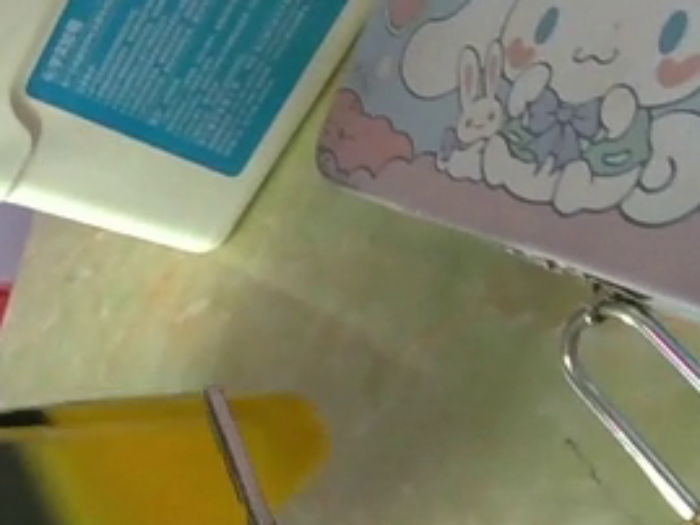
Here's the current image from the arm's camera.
[INFO] the pale blue rectangular cartoon tin at pixel x=683, y=27 range from camera: 185 millimetres
[INFO] the spot at pixel x=581, y=248 camera depth: 188 millimetres
[INFO] deeper object, the spot at pixel x=66, y=128 vs the spot at pixel x=357, y=521: The spot at pixel x=66, y=128
[INFO] Euclidean distance the spot at pixel x=63, y=500 to the pale blue rectangular cartoon tin at pixel x=683, y=27: 133 millimetres
[INFO] depth of the spot at pixel x=55, y=45: 375 millimetres
